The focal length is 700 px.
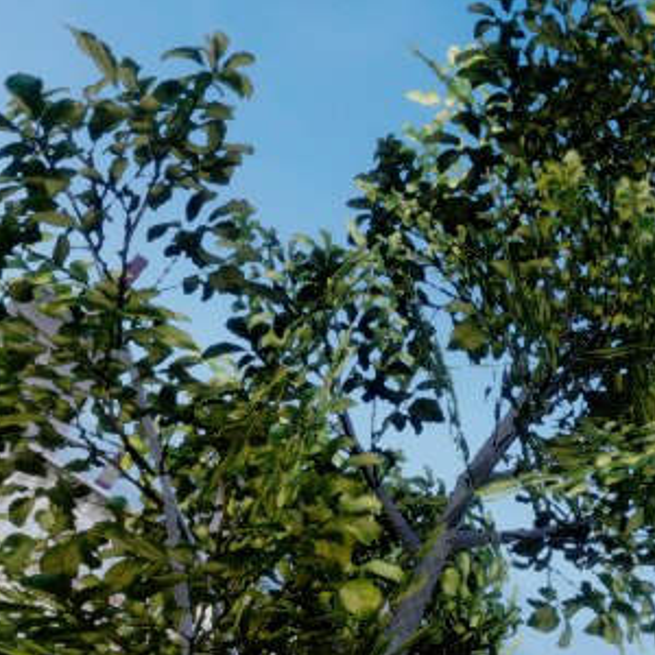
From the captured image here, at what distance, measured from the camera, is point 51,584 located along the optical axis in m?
2.11

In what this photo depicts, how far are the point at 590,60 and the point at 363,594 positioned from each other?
11.4 feet

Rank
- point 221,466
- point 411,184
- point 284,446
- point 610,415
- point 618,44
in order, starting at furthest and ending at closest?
point 411,184, point 610,415, point 618,44, point 284,446, point 221,466

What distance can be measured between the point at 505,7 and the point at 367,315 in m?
2.24

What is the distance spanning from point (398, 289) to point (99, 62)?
13.5 feet

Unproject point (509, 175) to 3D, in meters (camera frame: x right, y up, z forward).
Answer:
(1.30, 1.03, 4.86)

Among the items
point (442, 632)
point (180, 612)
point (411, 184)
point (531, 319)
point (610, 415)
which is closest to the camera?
point (180, 612)

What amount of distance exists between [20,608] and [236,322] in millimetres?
3281

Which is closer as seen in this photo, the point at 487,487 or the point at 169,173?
the point at 169,173

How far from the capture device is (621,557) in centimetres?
505

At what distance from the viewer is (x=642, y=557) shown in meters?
5.01

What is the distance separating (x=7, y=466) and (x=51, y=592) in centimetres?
84

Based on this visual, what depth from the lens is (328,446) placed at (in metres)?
3.68

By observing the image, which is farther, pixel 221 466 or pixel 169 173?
pixel 169 173

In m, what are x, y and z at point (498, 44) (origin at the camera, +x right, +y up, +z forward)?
(1.22, 1.90, 4.92)

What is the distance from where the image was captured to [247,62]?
2457 mm

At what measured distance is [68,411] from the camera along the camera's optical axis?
2.57m

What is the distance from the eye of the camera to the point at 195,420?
2.72 meters

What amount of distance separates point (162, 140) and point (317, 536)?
2.01 m

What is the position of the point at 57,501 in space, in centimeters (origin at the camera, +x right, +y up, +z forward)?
(-111, -76, 316)

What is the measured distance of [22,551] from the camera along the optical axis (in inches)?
117

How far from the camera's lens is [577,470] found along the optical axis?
3379 mm
